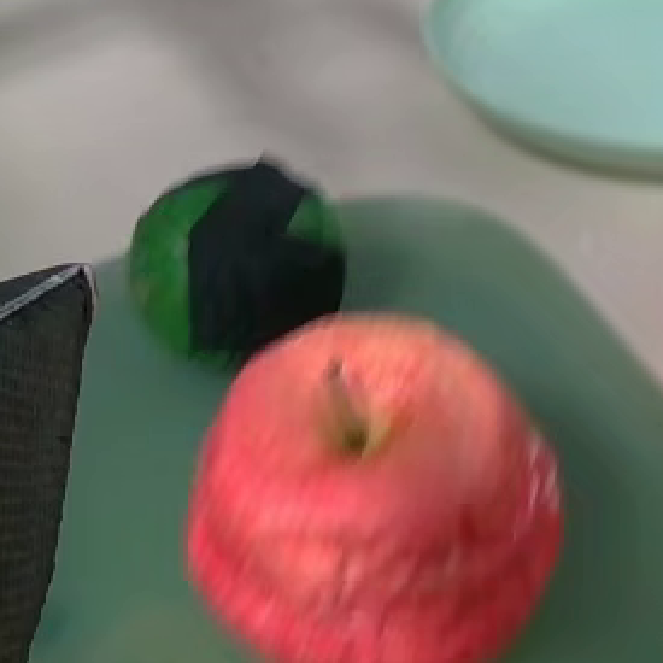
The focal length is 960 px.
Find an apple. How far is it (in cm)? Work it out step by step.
Pixel: (377, 509)
Opposite edges: (213, 427), (541, 591)
Size in the image = sqrt((541 - 213)**2 + (591 - 427)**2) = 367 px
True size ~ 7.4 cm
Depth = focal length * true size / size in the image = 960 * 7.4 / 367 = 19.4 cm
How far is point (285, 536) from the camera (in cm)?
18.2
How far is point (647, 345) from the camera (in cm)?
27.6
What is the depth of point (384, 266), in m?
0.318
